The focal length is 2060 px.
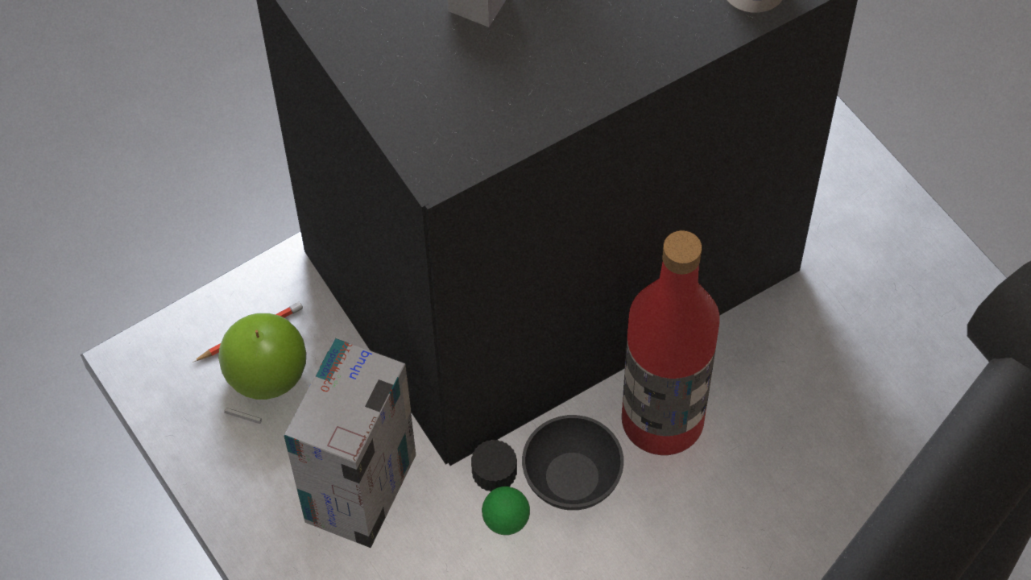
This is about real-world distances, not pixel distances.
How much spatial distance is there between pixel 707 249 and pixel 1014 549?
0.50 meters

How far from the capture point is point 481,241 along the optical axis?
1572 millimetres

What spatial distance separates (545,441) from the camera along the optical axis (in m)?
1.86

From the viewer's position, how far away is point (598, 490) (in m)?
1.84

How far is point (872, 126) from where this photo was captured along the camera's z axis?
9.428ft

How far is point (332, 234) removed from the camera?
1824 millimetres

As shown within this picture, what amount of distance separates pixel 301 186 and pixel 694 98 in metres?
0.42

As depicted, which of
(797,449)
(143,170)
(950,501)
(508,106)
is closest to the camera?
(950,501)

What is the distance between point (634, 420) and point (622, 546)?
0.11m

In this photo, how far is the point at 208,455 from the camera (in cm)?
187.3

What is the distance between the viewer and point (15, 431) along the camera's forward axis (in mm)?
2650

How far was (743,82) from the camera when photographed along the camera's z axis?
5.276 ft

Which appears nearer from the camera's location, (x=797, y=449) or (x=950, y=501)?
(x=950, y=501)

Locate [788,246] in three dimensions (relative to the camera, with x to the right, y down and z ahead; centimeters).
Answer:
(25.3, -4.1, 190.5)

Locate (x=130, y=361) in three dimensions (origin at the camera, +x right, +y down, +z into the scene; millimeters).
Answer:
(-359, 66, 1923)

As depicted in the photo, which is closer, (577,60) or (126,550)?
(577,60)

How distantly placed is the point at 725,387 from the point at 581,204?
35.7 centimetres
